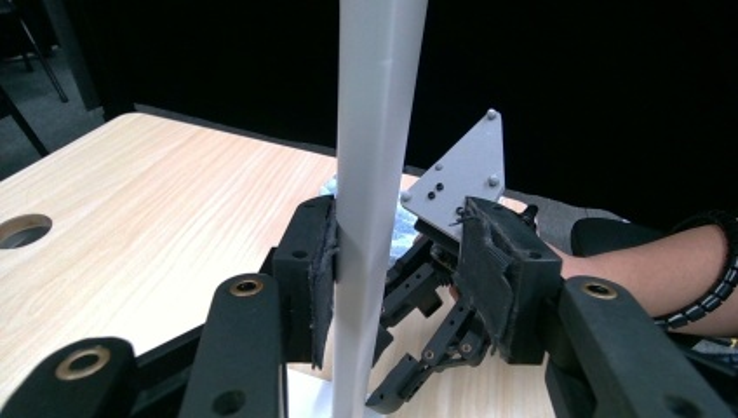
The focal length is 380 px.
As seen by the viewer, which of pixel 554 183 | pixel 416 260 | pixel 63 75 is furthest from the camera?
pixel 63 75

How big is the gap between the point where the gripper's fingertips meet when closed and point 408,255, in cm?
15.4

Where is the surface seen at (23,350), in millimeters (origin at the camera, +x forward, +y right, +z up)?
(283, -260, -107)

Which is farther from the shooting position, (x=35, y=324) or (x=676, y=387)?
(x=35, y=324)

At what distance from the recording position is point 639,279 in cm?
28.5

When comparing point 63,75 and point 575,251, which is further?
point 63,75

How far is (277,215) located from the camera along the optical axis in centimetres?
42.4

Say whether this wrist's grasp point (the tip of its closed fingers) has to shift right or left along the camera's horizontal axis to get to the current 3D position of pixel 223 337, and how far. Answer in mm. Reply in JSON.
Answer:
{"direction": "left", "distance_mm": 33}

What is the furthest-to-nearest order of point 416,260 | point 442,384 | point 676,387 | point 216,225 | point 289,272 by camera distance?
point 216,225, point 442,384, point 416,260, point 289,272, point 676,387

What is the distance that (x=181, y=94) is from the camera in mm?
1326

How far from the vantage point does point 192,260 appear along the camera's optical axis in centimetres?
36.4

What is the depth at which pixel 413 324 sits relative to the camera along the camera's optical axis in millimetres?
334

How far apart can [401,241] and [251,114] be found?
1055 millimetres

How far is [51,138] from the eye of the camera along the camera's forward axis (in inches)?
59.73

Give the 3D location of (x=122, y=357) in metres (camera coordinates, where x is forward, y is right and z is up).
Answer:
(0.057, -0.038, -0.023)

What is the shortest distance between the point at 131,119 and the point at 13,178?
166 mm

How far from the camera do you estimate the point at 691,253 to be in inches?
11.60

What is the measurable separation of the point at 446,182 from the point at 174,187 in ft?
1.151

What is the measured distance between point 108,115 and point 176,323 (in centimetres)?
150.5

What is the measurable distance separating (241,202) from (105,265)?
0.143m

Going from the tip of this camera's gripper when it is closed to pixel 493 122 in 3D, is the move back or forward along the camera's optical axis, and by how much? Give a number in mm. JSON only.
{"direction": "forward", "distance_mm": 113}

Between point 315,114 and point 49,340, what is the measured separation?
100.5 centimetres

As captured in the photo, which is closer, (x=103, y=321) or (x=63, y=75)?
(x=103, y=321)

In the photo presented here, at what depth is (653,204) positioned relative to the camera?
3.529 ft

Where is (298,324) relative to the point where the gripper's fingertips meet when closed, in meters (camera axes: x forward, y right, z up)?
(-0.033, -0.025, -0.017)

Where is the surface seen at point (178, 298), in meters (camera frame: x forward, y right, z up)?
(0.330, -0.167, -0.078)

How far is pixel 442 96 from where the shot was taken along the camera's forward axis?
999 mm
